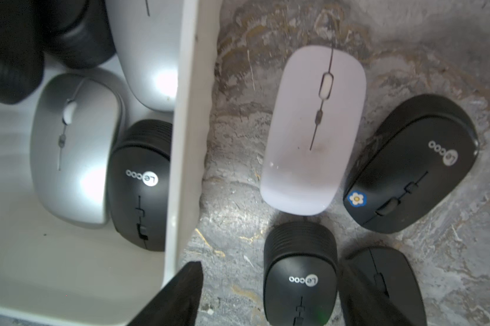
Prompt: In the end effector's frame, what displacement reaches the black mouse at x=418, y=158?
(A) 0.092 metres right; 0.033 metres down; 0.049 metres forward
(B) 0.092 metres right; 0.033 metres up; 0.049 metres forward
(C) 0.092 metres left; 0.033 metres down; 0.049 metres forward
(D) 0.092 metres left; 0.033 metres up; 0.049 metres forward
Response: (B) 0.092 metres right; 0.033 metres up; 0.049 metres forward

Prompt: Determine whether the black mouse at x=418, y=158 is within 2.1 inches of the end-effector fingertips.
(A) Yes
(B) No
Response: (B) No

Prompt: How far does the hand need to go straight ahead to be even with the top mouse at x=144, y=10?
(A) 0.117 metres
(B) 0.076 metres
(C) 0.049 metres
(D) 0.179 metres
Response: (B) 0.076 metres

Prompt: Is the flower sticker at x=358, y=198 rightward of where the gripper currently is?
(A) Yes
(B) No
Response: (A) Yes

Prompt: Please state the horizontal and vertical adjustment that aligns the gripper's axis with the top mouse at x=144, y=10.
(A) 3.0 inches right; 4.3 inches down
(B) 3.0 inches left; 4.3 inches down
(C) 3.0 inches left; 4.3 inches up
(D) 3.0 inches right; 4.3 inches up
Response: (C) 3.0 inches left; 4.3 inches up

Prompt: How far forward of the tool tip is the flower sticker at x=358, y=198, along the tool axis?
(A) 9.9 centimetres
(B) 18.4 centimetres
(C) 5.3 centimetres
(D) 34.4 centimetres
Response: (C) 5.3 centimetres

